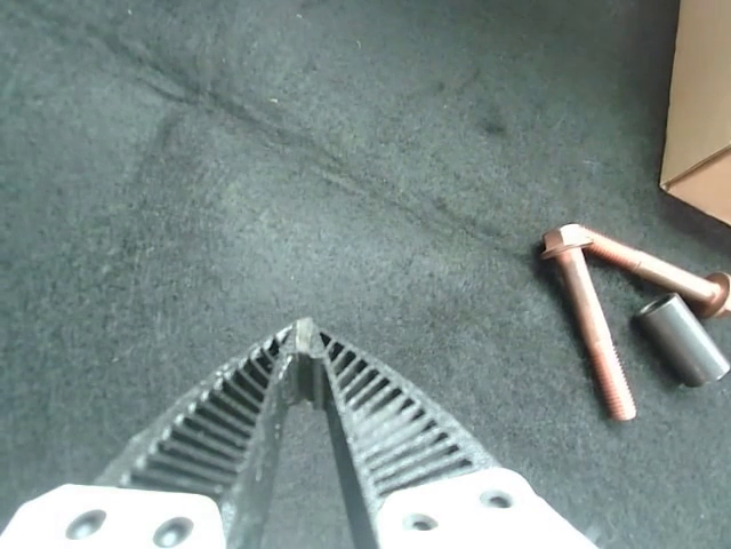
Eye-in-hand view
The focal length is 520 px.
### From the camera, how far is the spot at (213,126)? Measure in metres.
The spot at (213,126) appears at a camera distance of 0.180 m.

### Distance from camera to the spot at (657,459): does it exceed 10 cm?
Yes

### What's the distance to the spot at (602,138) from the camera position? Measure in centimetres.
From the lens, the spot at (602,138) is about 23.4 cm away.

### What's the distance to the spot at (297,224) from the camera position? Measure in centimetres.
The depth of the spot at (297,224) is 17.7 cm.

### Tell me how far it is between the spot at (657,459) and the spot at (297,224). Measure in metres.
The vector from the spot at (657,459) to the spot at (297,224) has a length of 0.155 m.

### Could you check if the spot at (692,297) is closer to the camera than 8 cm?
No

